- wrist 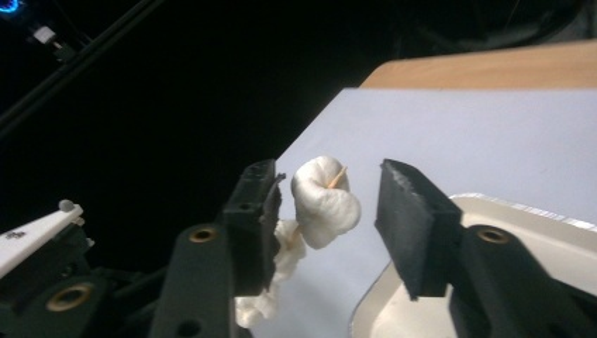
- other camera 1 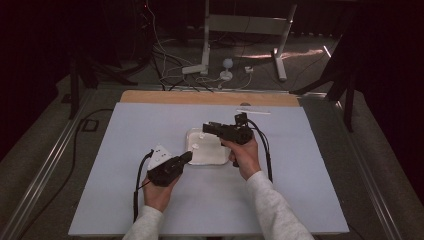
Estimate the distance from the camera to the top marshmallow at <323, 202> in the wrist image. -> The top marshmallow at <323, 202> in the wrist image sits about 9.1 centimetres away.
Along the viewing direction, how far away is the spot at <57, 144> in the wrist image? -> About 84.3 centimetres from the camera.
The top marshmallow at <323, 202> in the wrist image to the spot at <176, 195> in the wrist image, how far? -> Around 95.6 centimetres, point to point.
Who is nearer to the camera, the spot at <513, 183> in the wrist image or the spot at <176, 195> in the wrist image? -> Looks like the spot at <513, 183> in the wrist image.
